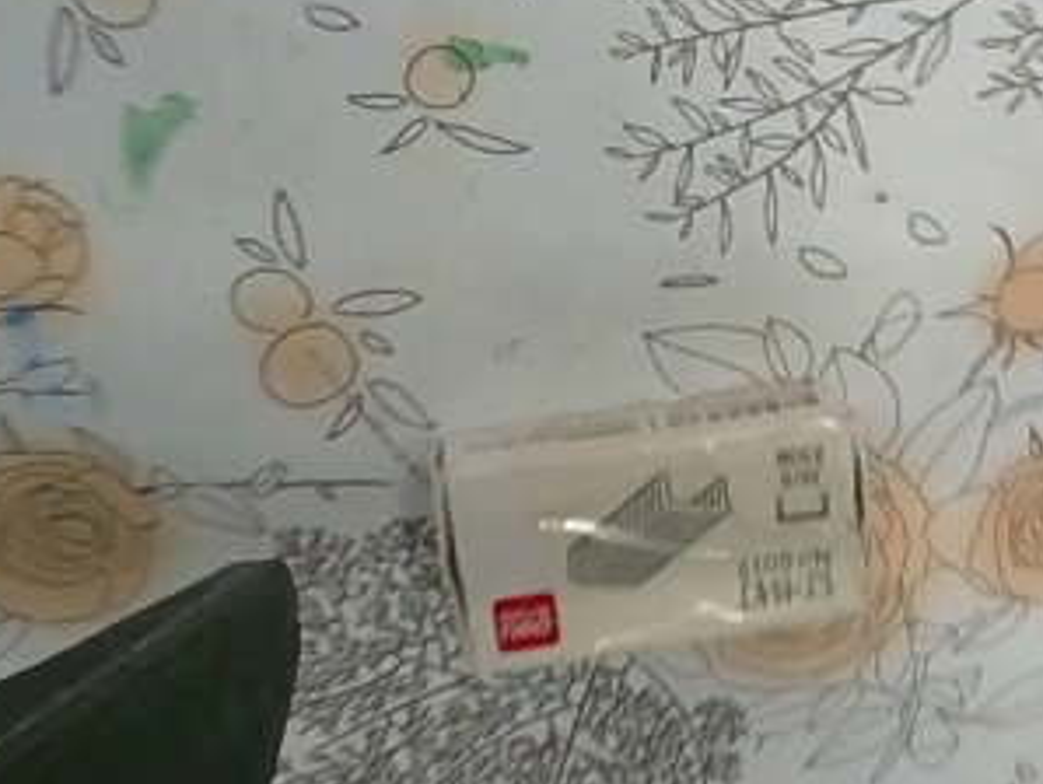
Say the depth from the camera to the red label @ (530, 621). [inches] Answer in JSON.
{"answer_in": 7.2}
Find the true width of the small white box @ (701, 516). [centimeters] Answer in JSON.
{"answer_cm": 3.2}
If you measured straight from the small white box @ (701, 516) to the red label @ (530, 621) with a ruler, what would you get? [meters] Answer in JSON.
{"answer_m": 0.027}
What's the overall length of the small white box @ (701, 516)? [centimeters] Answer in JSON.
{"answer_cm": 5.6}
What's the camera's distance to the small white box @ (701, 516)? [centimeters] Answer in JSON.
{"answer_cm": 18.2}
